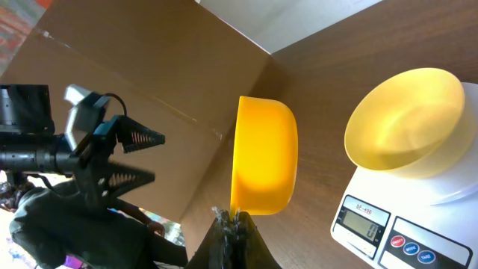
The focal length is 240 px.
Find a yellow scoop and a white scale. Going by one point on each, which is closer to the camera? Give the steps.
Yellow scoop: pixel (264, 165), depth ≈ 10.5 cm
White scale: pixel (405, 223), depth ≈ 25.0 cm
Comparison: 10.5 < 25.0
Closer: yellow scoop
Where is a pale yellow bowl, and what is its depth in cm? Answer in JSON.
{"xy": [411, 130], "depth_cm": 27.4}
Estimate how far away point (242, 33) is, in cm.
101.4
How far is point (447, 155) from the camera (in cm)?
21.0
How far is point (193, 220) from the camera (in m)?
0.847
